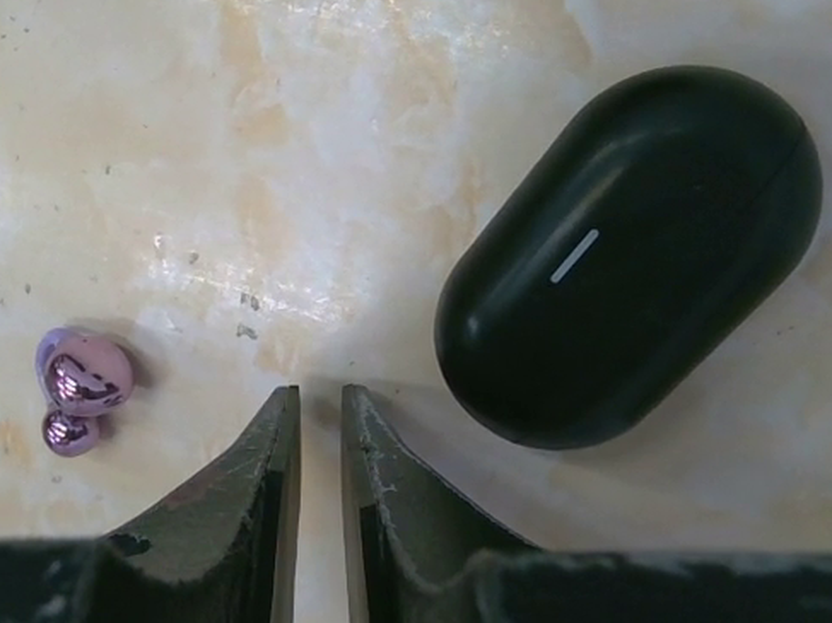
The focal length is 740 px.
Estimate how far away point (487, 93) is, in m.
0.129
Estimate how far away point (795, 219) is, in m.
0.103
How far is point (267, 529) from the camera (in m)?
0.087
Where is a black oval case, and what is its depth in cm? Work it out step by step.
Location: (650, 234)
Endpoints: (468, 408), (779, 97)
Apparent span = sqrt((779 - 468)^2 + (408 - 97)^2) = 440 px
True span ≈ 6.5 cm
Depth = focal length * true span / apparent span = 740 * 6.5 / 440 = 10.9 cm
